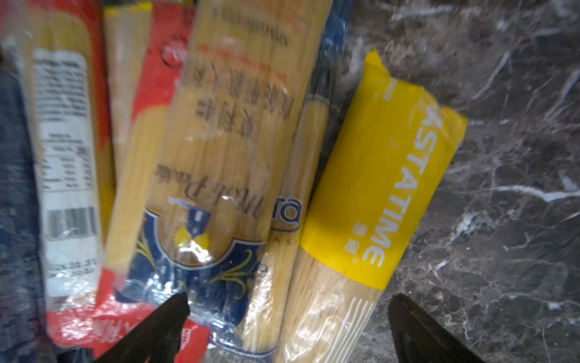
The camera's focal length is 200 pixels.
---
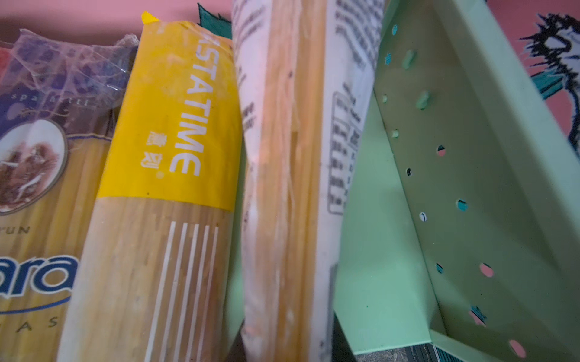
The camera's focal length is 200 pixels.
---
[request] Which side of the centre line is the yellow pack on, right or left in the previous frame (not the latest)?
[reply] right
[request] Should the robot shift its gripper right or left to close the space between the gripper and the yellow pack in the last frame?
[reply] left
